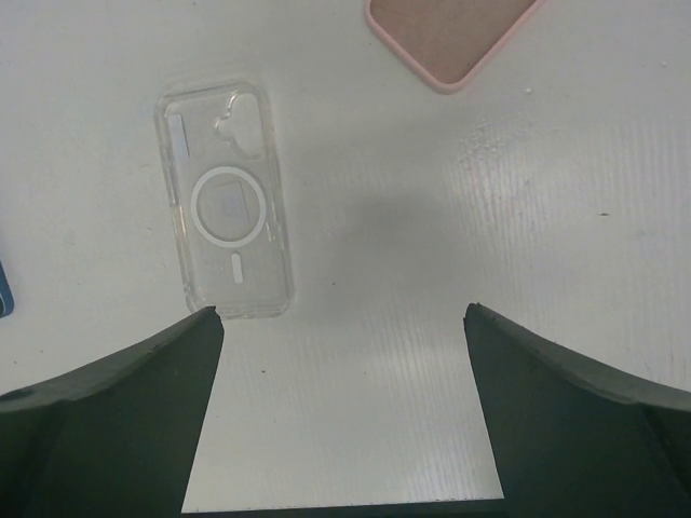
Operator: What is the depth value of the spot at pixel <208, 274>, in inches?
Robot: About 11.5 inches.
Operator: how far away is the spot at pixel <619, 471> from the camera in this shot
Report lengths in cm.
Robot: About 6.6 centimeters.
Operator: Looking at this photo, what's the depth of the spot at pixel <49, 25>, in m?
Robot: About 0.281 meters.
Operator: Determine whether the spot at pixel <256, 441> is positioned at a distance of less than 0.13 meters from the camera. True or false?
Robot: False.
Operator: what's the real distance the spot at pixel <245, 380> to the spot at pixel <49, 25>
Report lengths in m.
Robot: About 0.276 meters.
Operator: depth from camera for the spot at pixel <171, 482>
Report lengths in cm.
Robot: About 10.7 centimeters.
